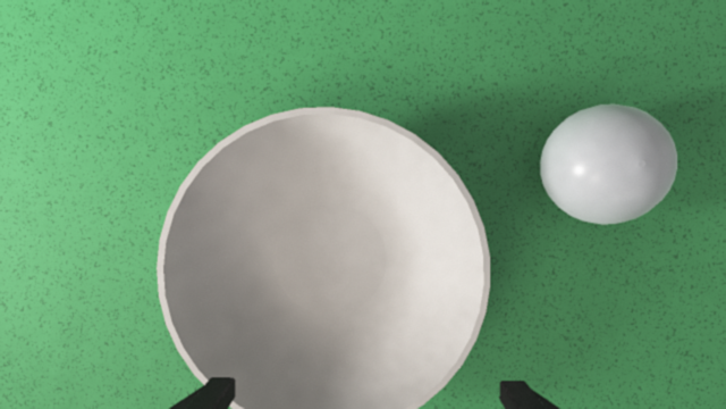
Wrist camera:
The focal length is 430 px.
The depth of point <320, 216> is 23.5 centimeters.
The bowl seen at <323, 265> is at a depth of 23.7 centimeters.
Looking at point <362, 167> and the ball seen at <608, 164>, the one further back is point <362, 167>.
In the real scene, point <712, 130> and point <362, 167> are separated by 19.1 centimeters, point to point.
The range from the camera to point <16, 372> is 24.7 centimeters.
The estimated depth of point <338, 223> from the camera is 23.5 centimeters.
